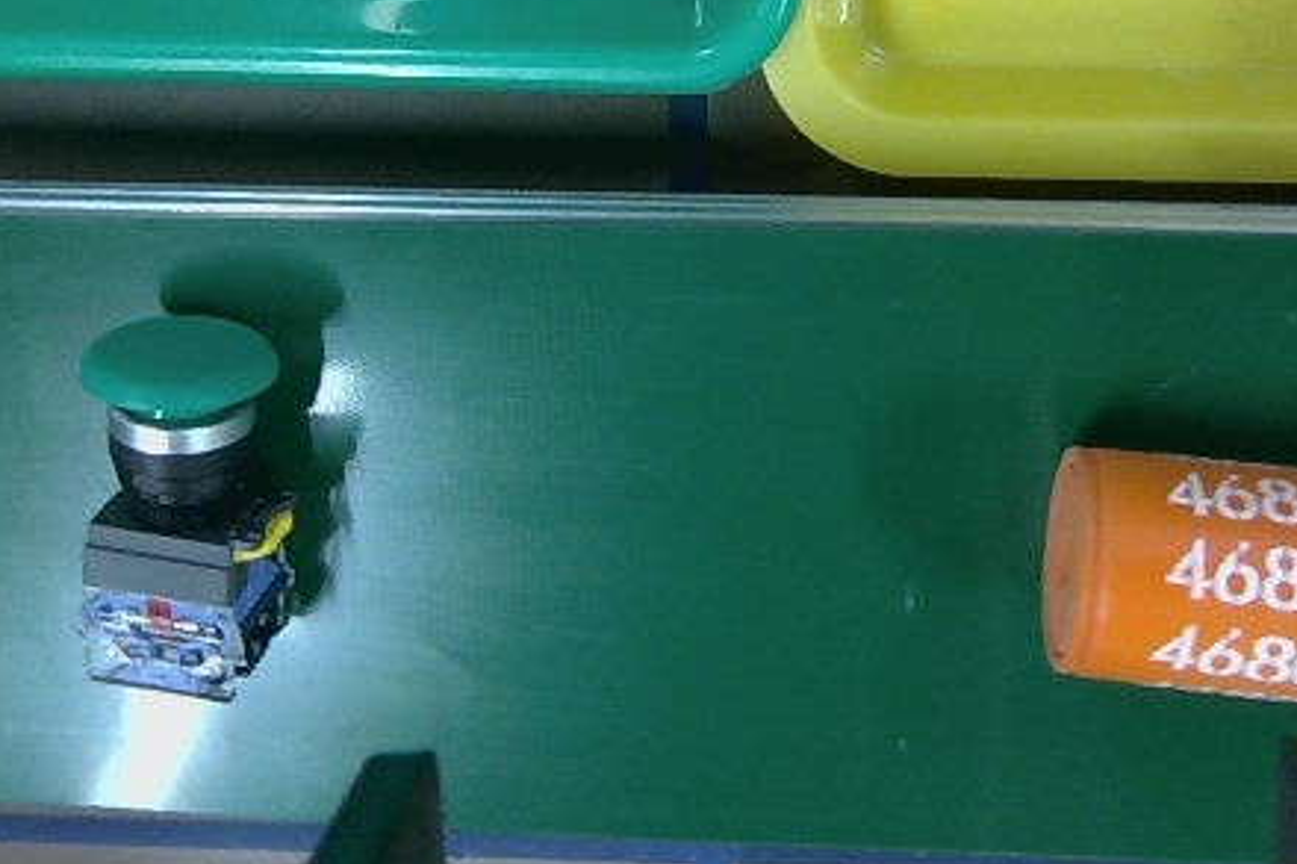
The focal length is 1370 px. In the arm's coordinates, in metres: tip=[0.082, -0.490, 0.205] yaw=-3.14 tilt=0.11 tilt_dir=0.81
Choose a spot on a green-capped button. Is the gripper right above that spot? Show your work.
Green-capped button: pixel (163, 370)
Where the gripper would land: (853, 427)
Offset right in the picture ≈ -0.145 m
Offset up in the picture ≈ 0.017 m
Picture right, in the arm's axes = (cos(yaw), sin(yaw)) = (cos(-3.14), sin(-3.14)) = (-1.000, -0.002)
Picture up, in the arm's axes = (-sin(yaw), cos(yaw)) = (0.002, -1.000)
Move = offset right × picture right + offset up × picture up = -0.145 × (-1.000, -0.002) + 0.017 × (0.002, -1.000) = (0.145, -0.017) m
Target = tip + move = (0.082, -0.490) + (0.145, -0.017) = (0.227, -0.507) m
Length of the move = √(0.145² + (-0.017)²) = 0.146 m
Lined up (within 0.02 m)? 0.146 ≥ 0.02, so no
